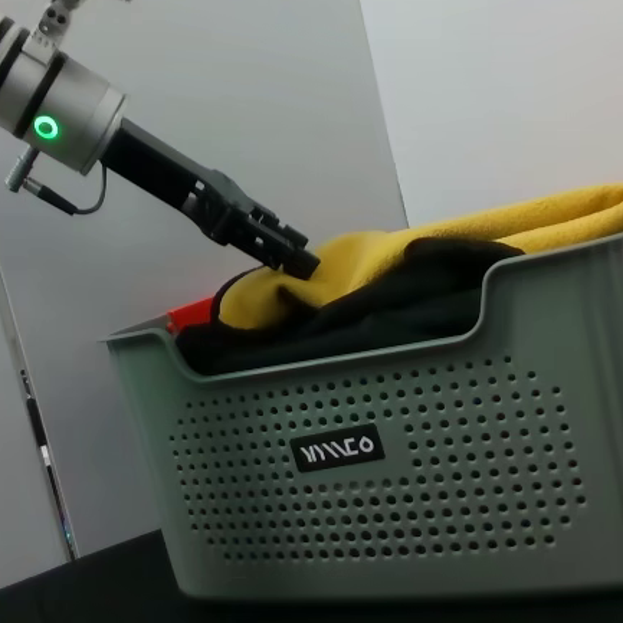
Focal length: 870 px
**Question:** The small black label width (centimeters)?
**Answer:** 2.2 centimeters

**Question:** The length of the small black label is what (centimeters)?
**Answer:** 5.3 centimeters

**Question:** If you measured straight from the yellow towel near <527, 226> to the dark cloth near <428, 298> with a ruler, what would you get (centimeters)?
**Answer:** 10.4 centimeters

